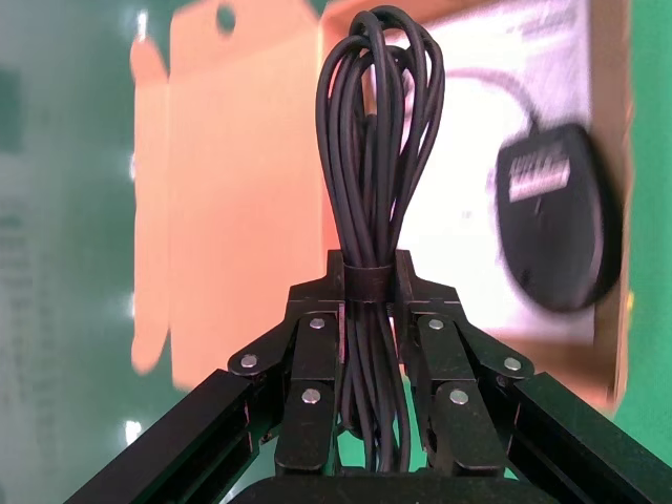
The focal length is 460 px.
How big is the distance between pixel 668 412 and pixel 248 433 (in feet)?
0.717

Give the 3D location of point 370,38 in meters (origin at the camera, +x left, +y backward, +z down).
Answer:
(-0.010, -0.139, -0.065)

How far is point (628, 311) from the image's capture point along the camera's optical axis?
0.743 feet

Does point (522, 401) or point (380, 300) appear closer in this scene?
point (522, 401)

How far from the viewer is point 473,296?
10.90 inches

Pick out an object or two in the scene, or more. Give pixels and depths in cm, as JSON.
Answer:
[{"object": "mouse", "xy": [558, 214], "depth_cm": 24.0}]

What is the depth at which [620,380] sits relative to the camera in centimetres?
22.8

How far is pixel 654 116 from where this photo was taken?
0.724 ft

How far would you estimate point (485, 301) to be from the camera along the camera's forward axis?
0.894 feet

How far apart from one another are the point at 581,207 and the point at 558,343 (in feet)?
0.246

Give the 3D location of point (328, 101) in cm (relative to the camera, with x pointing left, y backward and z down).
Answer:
(0.2, -14.7, -4.8)

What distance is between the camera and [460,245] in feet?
0.925

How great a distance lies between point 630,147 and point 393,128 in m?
0.155

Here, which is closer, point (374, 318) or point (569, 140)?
point (374, 318)

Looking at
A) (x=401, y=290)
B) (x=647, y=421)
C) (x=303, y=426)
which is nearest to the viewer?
(x=303, y=426)

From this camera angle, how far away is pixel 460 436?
83 millimetres

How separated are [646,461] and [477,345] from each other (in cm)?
4.1

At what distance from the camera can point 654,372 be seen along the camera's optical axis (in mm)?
220
